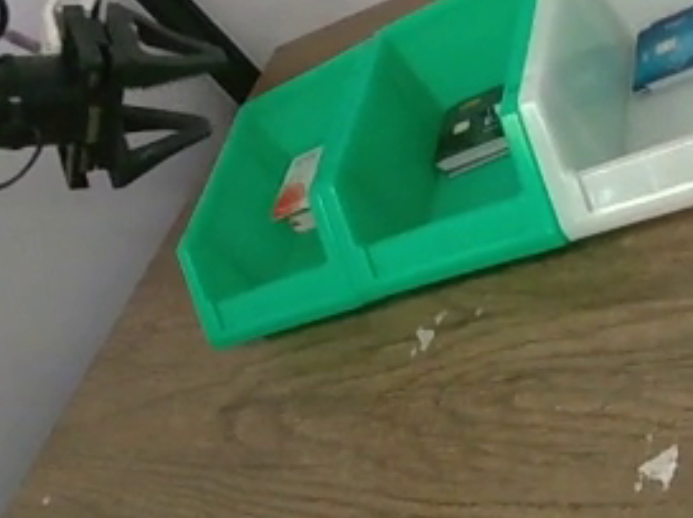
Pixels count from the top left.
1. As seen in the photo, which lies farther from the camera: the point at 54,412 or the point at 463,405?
the point at 54,412
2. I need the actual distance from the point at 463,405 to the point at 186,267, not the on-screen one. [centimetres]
21.0 cm
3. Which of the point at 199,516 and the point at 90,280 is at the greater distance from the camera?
the point at 90,280
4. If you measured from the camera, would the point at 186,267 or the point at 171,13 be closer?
the point at 186,267
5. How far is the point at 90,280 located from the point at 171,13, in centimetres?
27.7 cm
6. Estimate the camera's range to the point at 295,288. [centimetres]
57.1 cm
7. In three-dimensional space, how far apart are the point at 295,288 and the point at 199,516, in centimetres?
14.3 cm
